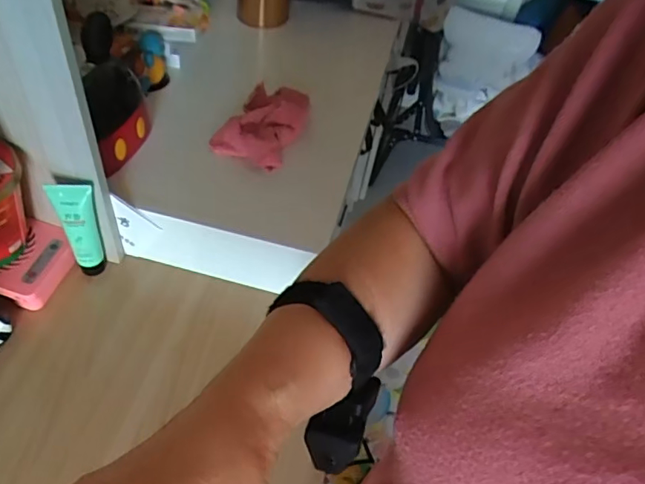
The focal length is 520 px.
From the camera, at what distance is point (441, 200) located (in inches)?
12.17

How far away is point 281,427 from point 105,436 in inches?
15.66

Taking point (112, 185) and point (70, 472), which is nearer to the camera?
point (70, 472)

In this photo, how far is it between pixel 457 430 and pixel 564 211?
0.106 meters

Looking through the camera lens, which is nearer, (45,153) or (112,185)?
(45,153)

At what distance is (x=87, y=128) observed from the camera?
53.5 cm

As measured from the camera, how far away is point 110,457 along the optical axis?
1.702 feet

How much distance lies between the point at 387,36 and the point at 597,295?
0.970 metres

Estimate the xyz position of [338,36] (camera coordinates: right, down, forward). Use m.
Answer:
(0.026, -0.406, 1.074)

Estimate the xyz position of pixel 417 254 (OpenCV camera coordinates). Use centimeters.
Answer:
(5.4, 0.8, 30.6)

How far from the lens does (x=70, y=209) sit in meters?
0.574

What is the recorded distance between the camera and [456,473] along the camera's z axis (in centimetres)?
23.3

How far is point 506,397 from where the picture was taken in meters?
0.224

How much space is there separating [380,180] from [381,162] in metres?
0.061

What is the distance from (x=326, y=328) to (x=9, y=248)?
1.625ft

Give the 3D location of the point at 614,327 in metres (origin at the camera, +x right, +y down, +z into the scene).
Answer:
(0.103, 0.031, 0.193)

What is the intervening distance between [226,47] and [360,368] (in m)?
0.809

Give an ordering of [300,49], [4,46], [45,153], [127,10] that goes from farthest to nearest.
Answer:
[300,49] > [127,10] > [45,153] > [4,46]

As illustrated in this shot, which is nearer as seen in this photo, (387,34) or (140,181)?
(140,181)

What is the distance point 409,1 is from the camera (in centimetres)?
104.3

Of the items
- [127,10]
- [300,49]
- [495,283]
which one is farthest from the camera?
[300,49]

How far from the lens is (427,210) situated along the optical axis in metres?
0.313

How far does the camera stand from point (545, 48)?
1934 mm
